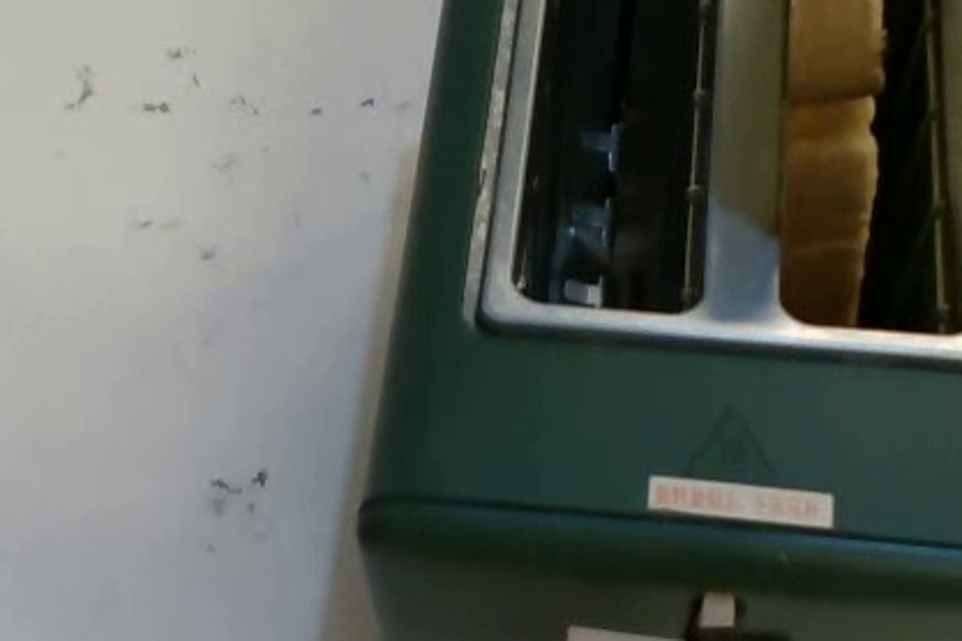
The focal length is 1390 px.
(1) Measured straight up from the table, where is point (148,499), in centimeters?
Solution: 0.0
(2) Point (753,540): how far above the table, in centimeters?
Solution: 15.9
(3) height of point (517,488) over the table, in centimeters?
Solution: 15.9
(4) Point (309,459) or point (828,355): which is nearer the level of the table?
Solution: point (309,459)
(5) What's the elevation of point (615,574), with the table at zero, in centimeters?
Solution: 15.2
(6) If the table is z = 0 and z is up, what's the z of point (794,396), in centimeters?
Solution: 16.1
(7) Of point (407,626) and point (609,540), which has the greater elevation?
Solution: point (609,540)
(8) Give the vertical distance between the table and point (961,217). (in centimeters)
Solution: 15.4
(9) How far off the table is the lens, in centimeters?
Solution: 36.9
